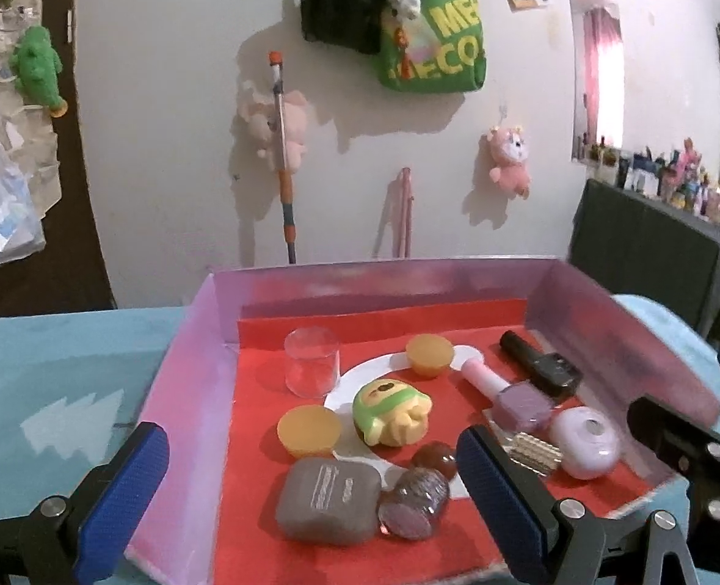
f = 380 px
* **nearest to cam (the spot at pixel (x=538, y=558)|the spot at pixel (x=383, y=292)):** The spot at pixel (x=538, y=558)
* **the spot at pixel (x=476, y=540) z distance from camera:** 15.5 centimeters
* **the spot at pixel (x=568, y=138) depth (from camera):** 120.3 centimeters
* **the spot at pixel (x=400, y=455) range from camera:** 20.9 centimeters
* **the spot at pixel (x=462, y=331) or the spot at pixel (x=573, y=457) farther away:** The spot at pixel (x=462, y=331)
